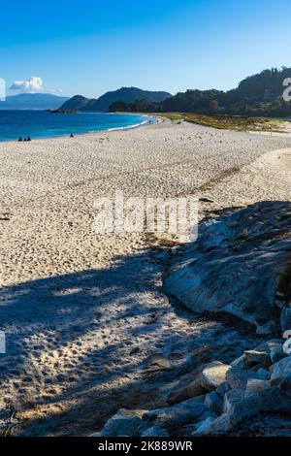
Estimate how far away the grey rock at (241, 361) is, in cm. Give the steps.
Edges: (231, 362), (251, 362)
Real size ≈ 30.3 cm
Size in the image = 251 - 231 = 20 px
Focal length ≈ 400 px
Distance = focal length · real size / size in the image = 400 · 30.3 / 20 = 606.0 cm
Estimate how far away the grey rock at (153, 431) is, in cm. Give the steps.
Edges: (141, 434), (168, 434)
Real size ≈ 32.7 cm
Size in the image = 168 - 141 = 27 px
Distance = focal length · real size / size in the image = 400 · 32.7 / 27 = 484.4 cm
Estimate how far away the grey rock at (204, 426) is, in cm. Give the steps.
Edges: (213, 417), (196, 435)
Real size ≈ 28.4 cm
Size in the image = √((213 - 196)² + (435 - 417)²) = 25 px
Distance = focal length · real size / size in the image = 400 · 28.4 / 25 = 454.4 cm
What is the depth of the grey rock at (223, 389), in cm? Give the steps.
Edges: (228, 383), (218, 394)
Real size ≈ 20.2 cm
Size in the image = √((228 - 218)² + (394 - 383)²) = 15 px
Distance = focal length · real size / size in the image = 400 · 20.2 / 15 = 538.7 cm
